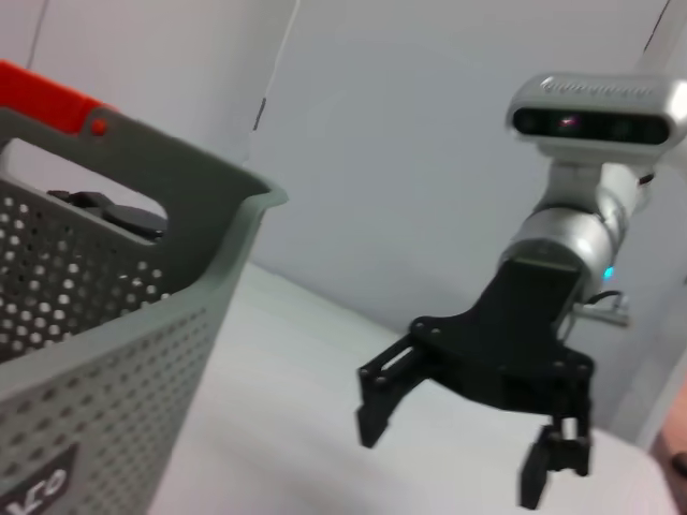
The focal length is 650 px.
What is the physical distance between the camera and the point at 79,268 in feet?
1.251

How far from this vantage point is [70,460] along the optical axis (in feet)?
0.703

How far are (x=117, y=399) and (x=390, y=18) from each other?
65.0 cm

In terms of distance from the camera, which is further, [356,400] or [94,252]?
[356,400]

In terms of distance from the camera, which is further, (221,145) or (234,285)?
(221,145)

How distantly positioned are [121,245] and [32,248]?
0.190 feet

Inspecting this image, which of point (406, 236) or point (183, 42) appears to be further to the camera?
point (406, 236)

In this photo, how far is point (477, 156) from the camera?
2.535 ft

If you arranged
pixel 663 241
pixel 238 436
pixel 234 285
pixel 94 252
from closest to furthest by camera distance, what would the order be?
pixel 234 285
pixel 94 252
pixel 238 436
pixel 663 241

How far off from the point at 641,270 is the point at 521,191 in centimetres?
23.5

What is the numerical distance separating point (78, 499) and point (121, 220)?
0.221 meters

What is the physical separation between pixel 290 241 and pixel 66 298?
1.543 feet

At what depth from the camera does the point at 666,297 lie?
2.902 ft

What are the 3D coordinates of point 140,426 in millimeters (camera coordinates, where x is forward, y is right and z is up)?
(268, -80, -67)

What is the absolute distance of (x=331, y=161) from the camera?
0.815 m

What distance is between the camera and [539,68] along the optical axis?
74.2cm

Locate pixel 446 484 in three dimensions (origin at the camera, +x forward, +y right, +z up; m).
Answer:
(0.516, 0.086, -0.175)

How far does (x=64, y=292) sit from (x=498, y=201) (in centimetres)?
53.2

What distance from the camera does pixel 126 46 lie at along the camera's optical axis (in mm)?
558

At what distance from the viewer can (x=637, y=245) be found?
86.1 cm

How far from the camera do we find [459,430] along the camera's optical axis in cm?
61.8

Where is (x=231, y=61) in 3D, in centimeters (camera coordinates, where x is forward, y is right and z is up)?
(73.0, -11.7, 22.3)

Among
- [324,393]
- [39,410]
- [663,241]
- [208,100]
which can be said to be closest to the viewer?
[39,410]
